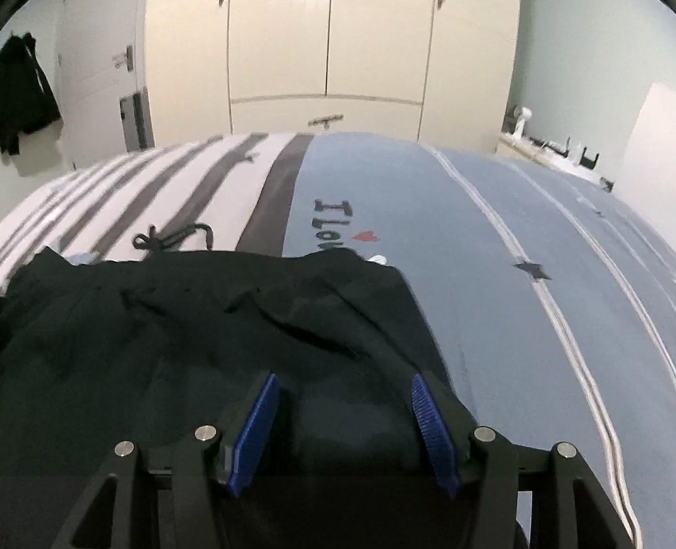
The range from the camera to the surface at column 495, row 151 is one hundred ten centimetres.
Of the two, the surface at column 409, row 270 and the surface at column 116, row 214, the farther is the surface at column 116, row 214.
Seen from the camera, of the surface at column 187, row 97 and the surface at column 200, row 225 the further one is the surface at column 187, row 97.
The 3D distance between the surface at column 187, row 97 and the surface at column 115, row 259 comes to one hundred eight centimetres.
Between the surface at column 495, row 151 and the surface at column 409, row 270, the distance is one hundred twenty-three centimetres.
The distance from the camera to the surface at column 115, row 259 is twenty-three centimetres.
